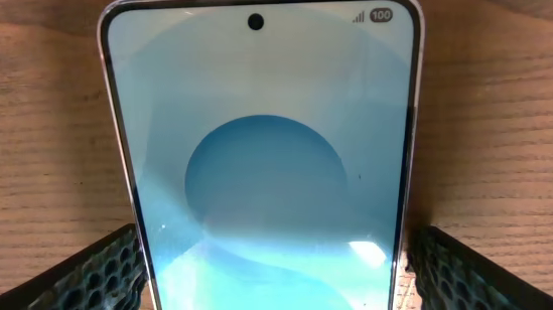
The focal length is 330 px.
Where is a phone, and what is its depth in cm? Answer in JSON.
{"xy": [263, 79], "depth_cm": 7.6}
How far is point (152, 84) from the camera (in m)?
0.078
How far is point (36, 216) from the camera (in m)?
0.095
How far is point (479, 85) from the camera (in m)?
0.080
